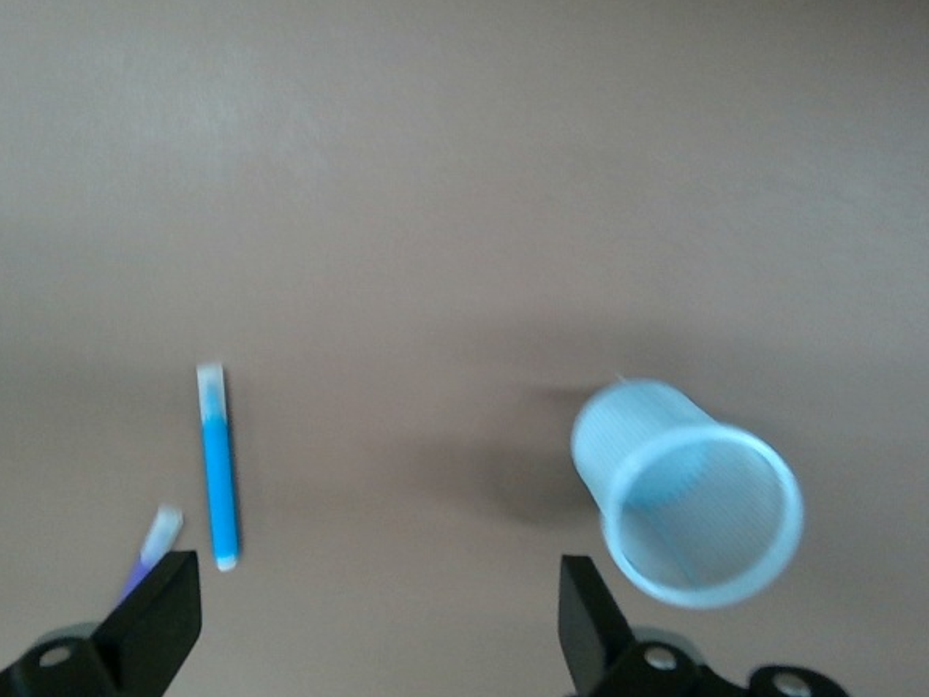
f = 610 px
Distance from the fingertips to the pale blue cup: 10.3 inches.
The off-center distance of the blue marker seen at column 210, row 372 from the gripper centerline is 4.8 inches left.
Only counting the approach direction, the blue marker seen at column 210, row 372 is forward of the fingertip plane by 8.6 inches.
